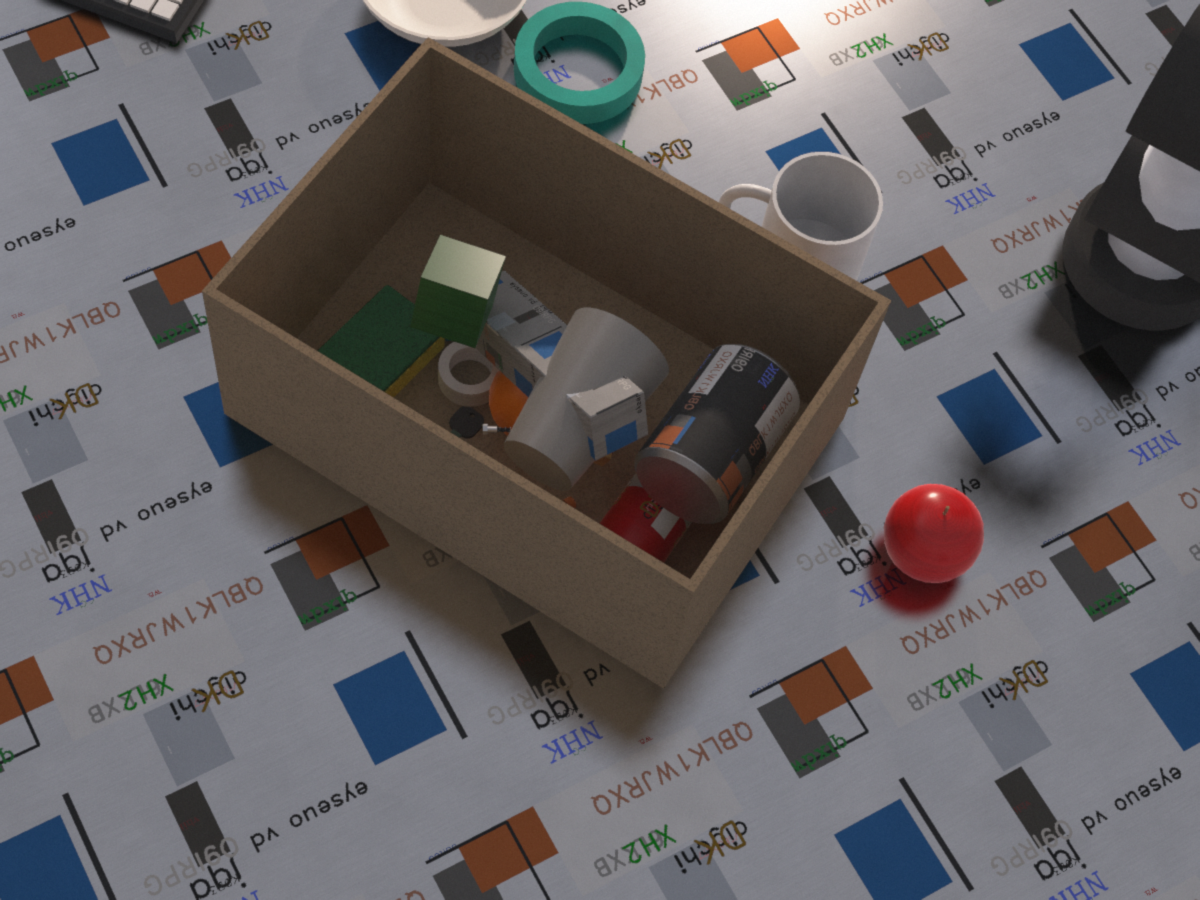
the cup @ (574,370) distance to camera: 1.33 m
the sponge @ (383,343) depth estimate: 1.46 m
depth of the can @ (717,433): 1.33 m
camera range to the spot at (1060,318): 1.55 m
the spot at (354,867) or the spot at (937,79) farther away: the spot at (937,79)
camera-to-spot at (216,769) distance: 1.33 m
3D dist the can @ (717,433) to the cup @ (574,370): 0.10 m
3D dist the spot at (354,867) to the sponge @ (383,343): 0.38 m
